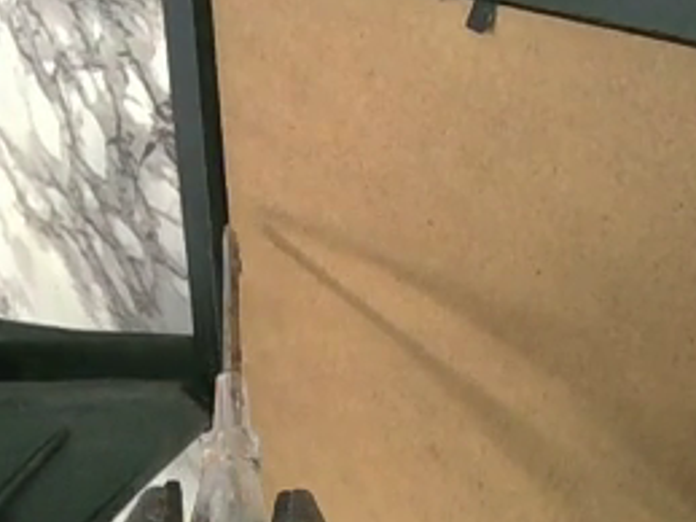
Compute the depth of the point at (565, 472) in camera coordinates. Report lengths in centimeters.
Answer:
about 15.8cm
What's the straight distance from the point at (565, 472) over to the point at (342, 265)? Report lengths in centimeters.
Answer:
about 6.0cm
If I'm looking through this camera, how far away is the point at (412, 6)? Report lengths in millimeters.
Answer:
about 162mm
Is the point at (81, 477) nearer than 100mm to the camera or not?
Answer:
nope
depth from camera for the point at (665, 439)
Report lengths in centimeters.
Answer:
about 13.9cm
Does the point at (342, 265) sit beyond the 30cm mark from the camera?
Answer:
nope
